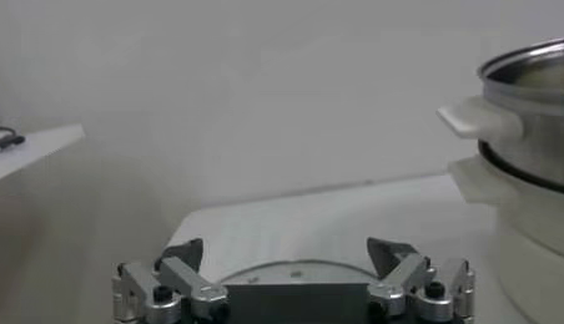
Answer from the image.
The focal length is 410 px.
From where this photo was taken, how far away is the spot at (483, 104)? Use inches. Maybe 13.9 in.
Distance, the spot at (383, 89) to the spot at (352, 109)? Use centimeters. About 6.0 cm.
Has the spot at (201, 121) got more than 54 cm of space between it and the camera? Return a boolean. True
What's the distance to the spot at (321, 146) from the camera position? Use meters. Close to 0.719 m.
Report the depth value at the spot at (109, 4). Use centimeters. The camera is 66.8 cm from the spot at (109, 4).
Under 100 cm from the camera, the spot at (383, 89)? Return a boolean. True
